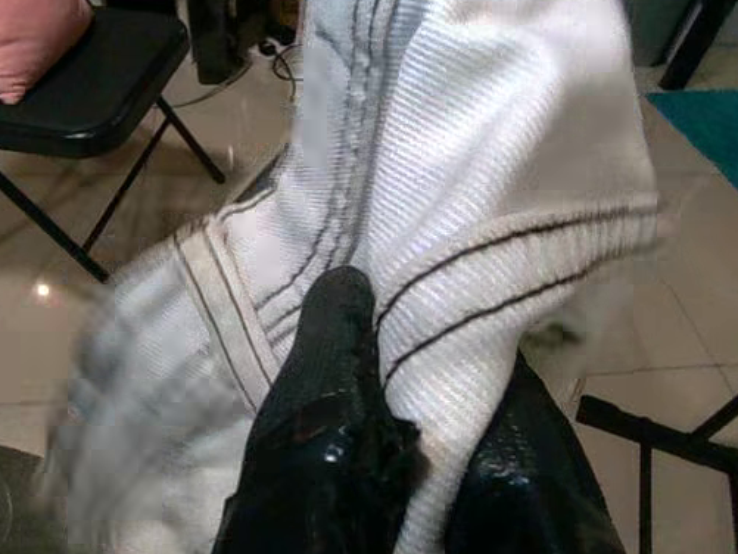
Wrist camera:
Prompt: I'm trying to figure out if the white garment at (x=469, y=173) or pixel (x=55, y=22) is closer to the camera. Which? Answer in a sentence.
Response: Of pixel (x=55, y=22) and the white garment at (x=469, y=173), the one nearer the lens is the white garment at (x=469, y=173).

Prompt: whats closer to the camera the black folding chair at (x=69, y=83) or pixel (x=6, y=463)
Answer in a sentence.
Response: When the black folding chair at (x=69, y=83) and pixel (x=6, y=463) are compared by distance to the camera, the closer is pixel (x=6, y=463).

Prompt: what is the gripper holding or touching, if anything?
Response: it's holding a pale white piece of clothing with dark seams.

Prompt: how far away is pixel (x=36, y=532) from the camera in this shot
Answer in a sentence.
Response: The depth at pixel (x=36, y=532) is 37.8 cm.

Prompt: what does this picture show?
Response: a black gripper up against a whitish garment with dark stitching, in a room with a shiny tiled floor and a black folding chair with a pink cushion on it.

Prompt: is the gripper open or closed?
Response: looks mostly closed, pinching cloth

